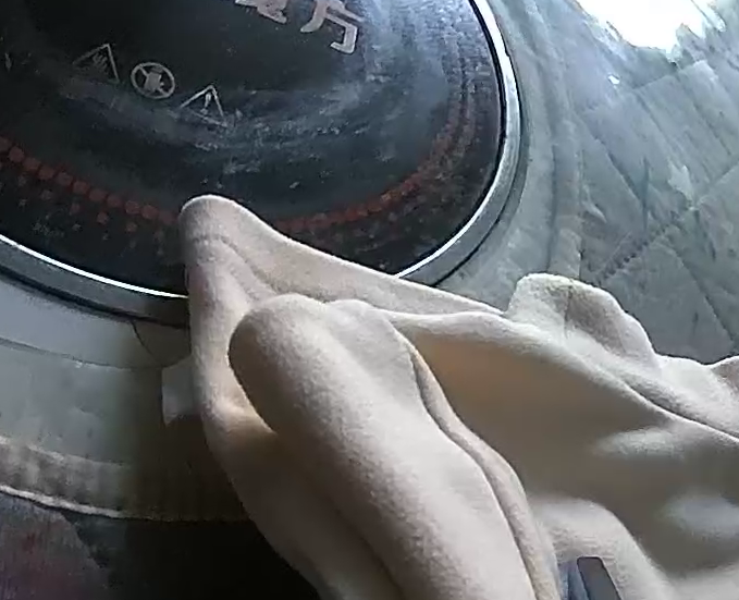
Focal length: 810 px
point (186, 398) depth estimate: 15.2 cm
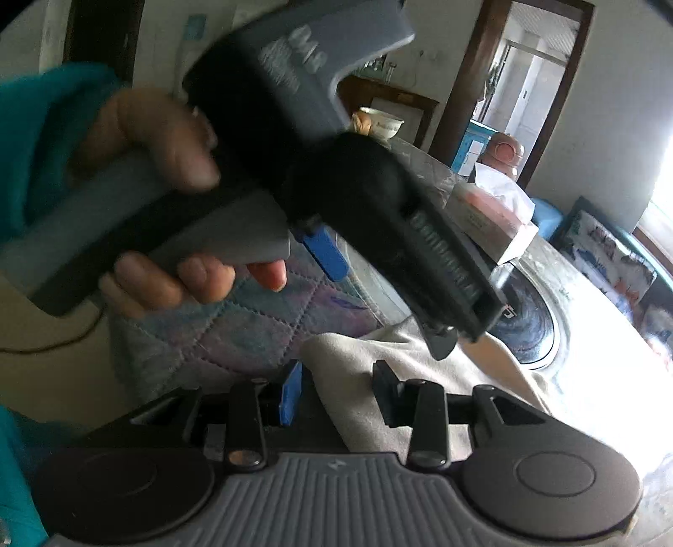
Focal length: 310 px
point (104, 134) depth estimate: 8.6 cm
